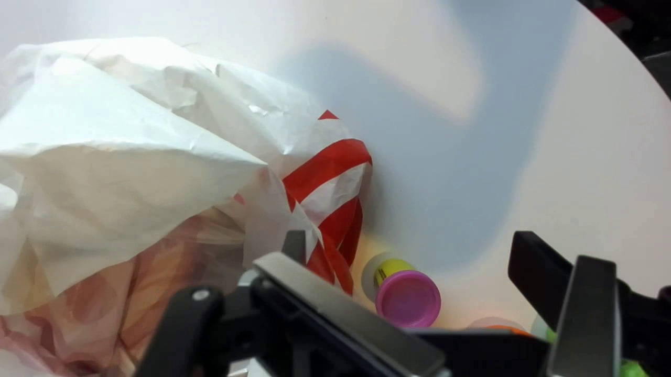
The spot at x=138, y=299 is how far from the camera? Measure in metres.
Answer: 0.322 metres
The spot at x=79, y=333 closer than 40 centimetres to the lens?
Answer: yes
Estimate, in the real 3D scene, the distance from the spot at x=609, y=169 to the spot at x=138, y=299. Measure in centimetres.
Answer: 42.8 centimetres
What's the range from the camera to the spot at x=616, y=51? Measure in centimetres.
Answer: 33.2 centimetres
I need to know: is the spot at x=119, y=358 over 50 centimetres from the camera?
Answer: no
